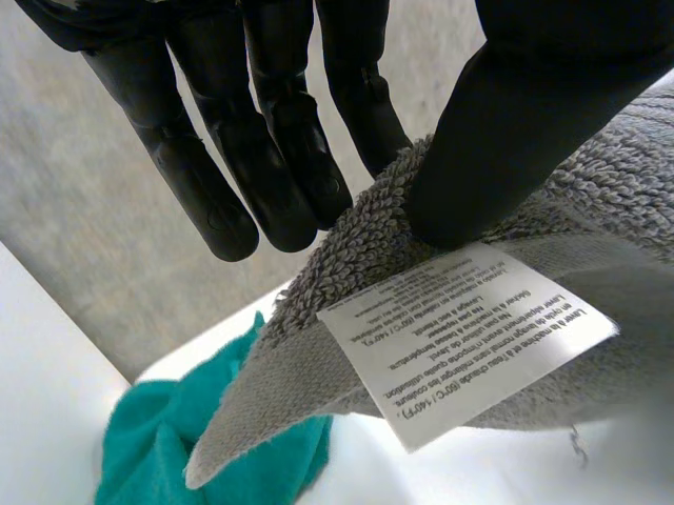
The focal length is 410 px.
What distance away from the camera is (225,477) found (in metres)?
0.33

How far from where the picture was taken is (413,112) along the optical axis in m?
0.72

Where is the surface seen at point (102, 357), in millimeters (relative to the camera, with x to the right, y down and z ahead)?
(-368, 159, 642)

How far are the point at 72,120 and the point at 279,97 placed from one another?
56.4 cm

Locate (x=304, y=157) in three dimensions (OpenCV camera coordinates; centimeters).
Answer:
(-1.1, -3.2, 13.5)

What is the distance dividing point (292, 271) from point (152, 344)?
0.26 m

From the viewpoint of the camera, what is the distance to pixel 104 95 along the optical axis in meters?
0.56

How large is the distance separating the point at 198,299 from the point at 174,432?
326mm

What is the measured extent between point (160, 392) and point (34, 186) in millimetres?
340

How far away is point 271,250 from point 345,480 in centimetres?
43.7

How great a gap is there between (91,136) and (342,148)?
37.8 cm

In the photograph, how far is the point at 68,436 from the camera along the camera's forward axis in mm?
468

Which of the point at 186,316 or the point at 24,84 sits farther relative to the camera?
the point at 186,316

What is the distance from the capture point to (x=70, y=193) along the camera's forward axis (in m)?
0.58

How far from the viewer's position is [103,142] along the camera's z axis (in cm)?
58.0

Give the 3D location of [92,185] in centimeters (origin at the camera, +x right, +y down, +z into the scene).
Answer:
(-35.4, -10.1, 59.1)

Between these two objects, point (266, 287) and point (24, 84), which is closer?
point (24, 84)

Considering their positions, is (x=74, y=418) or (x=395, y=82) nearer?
(x=74, y=418)

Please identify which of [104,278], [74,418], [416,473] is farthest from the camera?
[104,278]

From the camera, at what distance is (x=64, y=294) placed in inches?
24.31

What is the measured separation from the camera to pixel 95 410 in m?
0.54

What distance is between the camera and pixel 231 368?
393 mm

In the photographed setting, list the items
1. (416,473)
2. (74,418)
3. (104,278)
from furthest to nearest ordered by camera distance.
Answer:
(104,278) → (74,418) → (416,473)
